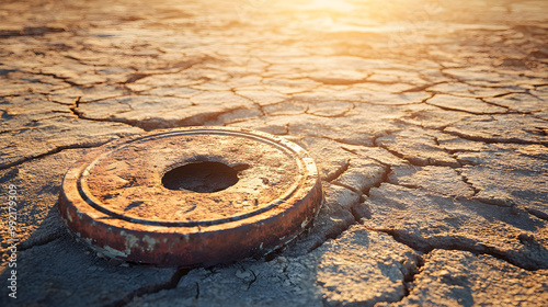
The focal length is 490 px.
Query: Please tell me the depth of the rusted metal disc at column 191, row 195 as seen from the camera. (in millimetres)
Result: around 661 millimetres
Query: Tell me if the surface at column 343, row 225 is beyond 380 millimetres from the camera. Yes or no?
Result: yes
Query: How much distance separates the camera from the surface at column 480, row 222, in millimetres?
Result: around 708 millimetres
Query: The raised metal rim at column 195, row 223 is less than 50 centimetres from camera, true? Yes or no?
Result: no
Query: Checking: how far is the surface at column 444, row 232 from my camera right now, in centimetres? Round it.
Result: around 68 centimetres
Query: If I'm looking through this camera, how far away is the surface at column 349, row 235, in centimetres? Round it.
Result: around 68 centimetres
